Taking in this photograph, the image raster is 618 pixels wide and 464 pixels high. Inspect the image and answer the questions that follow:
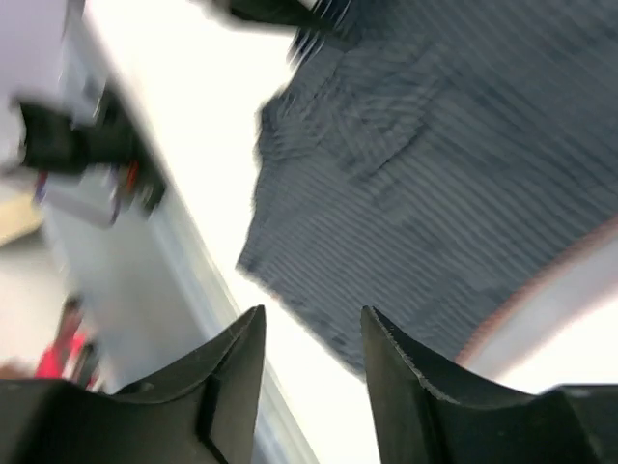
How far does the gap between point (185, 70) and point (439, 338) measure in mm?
378

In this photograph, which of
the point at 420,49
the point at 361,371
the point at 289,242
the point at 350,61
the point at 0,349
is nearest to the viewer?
the point at 420,49

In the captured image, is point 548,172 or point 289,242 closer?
point 548,172

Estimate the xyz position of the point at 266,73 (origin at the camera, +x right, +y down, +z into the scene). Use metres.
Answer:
(-0.044, -0.145, 0.333)

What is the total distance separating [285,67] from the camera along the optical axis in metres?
0.32

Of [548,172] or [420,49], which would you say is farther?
[420,49]

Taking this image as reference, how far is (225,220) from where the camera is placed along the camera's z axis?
412mm

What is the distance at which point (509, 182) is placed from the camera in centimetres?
21.5

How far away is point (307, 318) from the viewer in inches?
13.78

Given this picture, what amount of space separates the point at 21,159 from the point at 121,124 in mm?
137

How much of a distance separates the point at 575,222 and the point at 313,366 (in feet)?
0.81

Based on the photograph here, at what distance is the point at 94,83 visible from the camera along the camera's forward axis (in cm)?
57.5

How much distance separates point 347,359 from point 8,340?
132.4cm

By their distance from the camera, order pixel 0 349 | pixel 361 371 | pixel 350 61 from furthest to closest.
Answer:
1. pixel 0 349
2. pixel 361 371
3. pixel 350 61

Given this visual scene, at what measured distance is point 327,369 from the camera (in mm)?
343

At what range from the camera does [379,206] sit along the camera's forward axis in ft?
0.91

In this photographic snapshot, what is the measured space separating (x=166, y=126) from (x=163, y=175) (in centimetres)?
6.2

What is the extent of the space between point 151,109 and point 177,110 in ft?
0.22

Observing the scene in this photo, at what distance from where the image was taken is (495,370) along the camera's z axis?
239 millimetres

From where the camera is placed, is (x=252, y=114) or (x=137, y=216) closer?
(x=252, y=114)

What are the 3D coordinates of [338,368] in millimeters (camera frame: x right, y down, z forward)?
(19, 115, 334)

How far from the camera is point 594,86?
183 mm

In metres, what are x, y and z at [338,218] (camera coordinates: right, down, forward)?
(0.017, -0.015, 0.305)
